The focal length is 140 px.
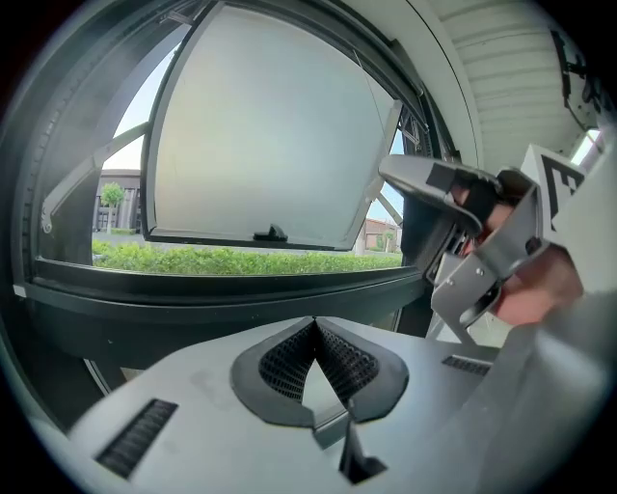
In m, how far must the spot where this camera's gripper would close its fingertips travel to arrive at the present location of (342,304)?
0.090

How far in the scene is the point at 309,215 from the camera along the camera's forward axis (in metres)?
0.532

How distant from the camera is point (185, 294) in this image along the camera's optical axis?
0.098 metres

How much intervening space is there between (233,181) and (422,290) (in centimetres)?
67.8

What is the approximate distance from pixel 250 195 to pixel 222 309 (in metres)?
0.379

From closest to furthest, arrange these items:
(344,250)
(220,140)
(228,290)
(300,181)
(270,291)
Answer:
(228,290)
(270,291)
(220,140)
(300,181)
(344,250)

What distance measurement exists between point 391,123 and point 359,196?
1.224 ft

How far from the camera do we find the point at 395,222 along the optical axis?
51.5cm

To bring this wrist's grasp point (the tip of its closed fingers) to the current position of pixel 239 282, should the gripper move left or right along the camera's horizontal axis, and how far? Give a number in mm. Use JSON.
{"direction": "left", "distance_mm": 74}

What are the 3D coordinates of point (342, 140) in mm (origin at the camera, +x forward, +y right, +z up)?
(455, 113, 385)

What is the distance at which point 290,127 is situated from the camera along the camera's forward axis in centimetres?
36.5

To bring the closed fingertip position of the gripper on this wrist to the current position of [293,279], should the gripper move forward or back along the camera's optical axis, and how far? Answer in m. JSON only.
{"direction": "forward", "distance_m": 0.043}

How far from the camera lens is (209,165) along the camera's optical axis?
12.40 inches

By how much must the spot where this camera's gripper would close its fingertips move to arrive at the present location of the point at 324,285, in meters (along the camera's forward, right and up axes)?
(0.066, 0.008, 0.005)

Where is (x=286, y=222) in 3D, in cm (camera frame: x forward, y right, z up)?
(49.9, -8.6, 8.3)

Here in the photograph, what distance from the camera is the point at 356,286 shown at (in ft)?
0.676

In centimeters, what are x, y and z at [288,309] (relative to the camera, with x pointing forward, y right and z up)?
(14.4, -2.4, -6.6)

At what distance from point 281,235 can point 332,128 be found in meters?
0.415

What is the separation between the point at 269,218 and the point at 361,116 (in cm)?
52.5

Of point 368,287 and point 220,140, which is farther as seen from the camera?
point 220,140

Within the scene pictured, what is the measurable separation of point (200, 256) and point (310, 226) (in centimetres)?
92.8

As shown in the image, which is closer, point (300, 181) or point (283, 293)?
point (283, 293)

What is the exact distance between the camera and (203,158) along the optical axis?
300mm

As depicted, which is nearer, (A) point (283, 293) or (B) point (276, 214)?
(A) point (283, 293)

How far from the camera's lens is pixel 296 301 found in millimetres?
147

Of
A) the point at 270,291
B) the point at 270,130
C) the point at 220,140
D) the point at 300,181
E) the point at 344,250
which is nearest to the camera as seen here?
the point at 270,291

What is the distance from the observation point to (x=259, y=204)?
1.410ft
